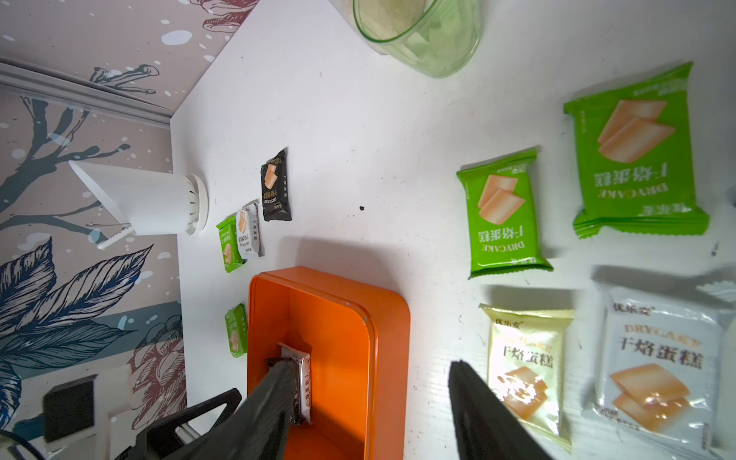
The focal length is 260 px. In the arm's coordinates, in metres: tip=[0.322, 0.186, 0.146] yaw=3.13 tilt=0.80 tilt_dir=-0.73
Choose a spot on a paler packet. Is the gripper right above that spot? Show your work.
Paler packet: at (527, 334)
Where the gripper would land: (476, 301)
Gap right in the image: about 0.035 m
Gap up in the image: about -0.013 m
Image right, in the arm's axes = (cos(yaw), sin(yaw)) = (cos(3.13), sin(3.13)) = (-1.000, 0.012)
Image up, in the arm's axes = (-sin(yaw), cos(yaw)) = (-0.012, -1.000)
Move = gap right * image right + gap up * image up = 0.035 * (-1.000, 0.012) + (-0.013) * (-0.012, -1.000) = (-0.035, 0.013) m
New position = tip + move = (0.322, 0.186) + (-0.035, 0.013) = (0.287, 0.199) m
Distance to move = sqrt((-0.035)^2 + 0.013^2) = 0.037 m
Lined up (within 0.02 m)? 0.037 >= 0.02, so no
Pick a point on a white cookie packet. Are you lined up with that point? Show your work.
White cookie packet: at (663, 334)
Where the gripper would land: (476, 301)
Gap right in the image: about 0.096 m
Gap up in the image: about 0.000 m
Image right, in the arm's axes = (cos(yaw), sin(yaw)) = (cos(3.13), sin(3.13)) = (-1.000, 0.012)
Image up, in the arm's axes = (-sin(yaw), cos(yaw)) = (-0.012, -1.000)
Move = gap right * image right + gap up * image up = 0.096 * (-1.000, 0.012) + 0.000 * (-0.012, -1.000) = (-0.096, 0.001) m
New position = tip + move = (0.322, 0.186) + (-0.096, 0.001) = (0.226, 0.187) m
Distance to move = sqrt((-0.096)^2 + 0.001^2) = 0.096 m
Lined up (within 0.02 m)? 0.096 >= 0.02, so no
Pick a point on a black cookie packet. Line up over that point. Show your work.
Black cookie packet: at (277, 211)
Where the gripper would land: (476, 301)
Gap right in the image: about -0.255 m
Gap up in the image: about 0.077 m
Image right, in the arm's axes = (cos(yaw), sin(yaw)) = (cos(3.13), sin(3.13)) = (-1.000, 0.012)
Image up, in the arm's axes = (-sin(yaw), cos(yaw)) = (-0.012, -1.000)
Move = gap right * image right + gap up * image up = -0.255 * (-1.000, 0.012) + 0.077 * (-0.012, -1.000) = (0.254, -0.080) m
New position = tip + move = (0.322, 0.186) + (0.254, -0.080) = (0.576, 0.106) m
Distance to move = sqrt(0.254^2 + (-0.080)^2) = 0.266 m
Lined up before the move (within 0.02 m)? 0.266 >= 0.02, so no
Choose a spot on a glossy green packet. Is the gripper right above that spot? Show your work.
Glossy green packet: at (496, 184)
Where the gripper would land: (476, 301)
Gap right in the image: about 0.018 m
Gap up in the image: about 0.081 m
Image right, in the arm's axes = (cos(yaw), sin(yaw)) = (cos(3.13), sin(3.13)) = (-1.000, 0.012)
Image up, in the arm's axes = (-sin(yaw), cos(yaw)) = (-0.012, -1.000)
Move = gap right * image right + gap up * image up = 0.018 * (-1.000, 0.012) + 0.081 * (-0.012, -1.000) = (-0.019, -0.081) m
New position = tip + move = (0.322, 0.186) + (-0.019, -0.081) = (0.303, 0.105) m
Distance to move = sqrt((-0.019)^2 + (-0.081)^2) = 0.083 m
Lined up (within 0.02 m)? 0.083 >= 0.02, so no
